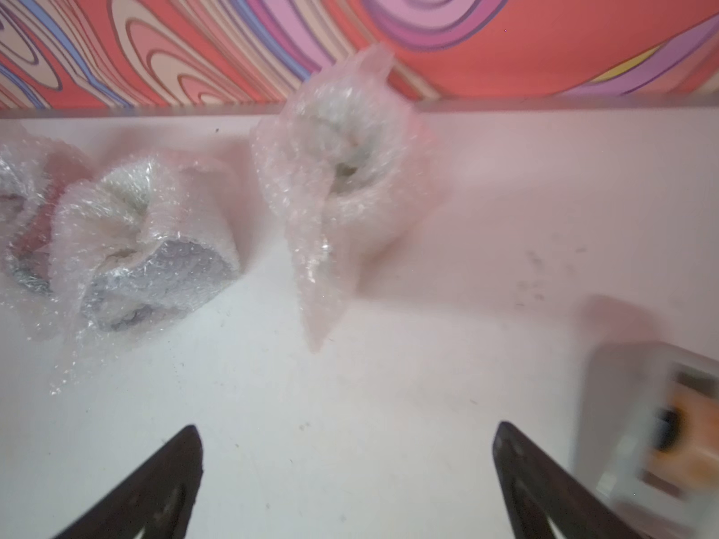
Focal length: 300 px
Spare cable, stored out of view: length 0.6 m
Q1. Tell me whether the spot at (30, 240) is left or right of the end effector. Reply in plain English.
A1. Left, that's it.

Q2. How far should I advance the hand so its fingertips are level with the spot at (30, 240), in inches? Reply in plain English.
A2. Estimated 5.2in.

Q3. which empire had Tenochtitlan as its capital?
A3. The Aztec Empire

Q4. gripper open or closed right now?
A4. Open

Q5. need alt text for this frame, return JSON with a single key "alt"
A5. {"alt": "Wrist camera view of bubble-wrapped objects on a white surface, with a swirly red patterned backing behind them and dark gripper fingers at the bottom."}

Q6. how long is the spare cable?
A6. The spare cable is 0.6 m long.

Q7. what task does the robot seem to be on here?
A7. Probably handling wrapped items

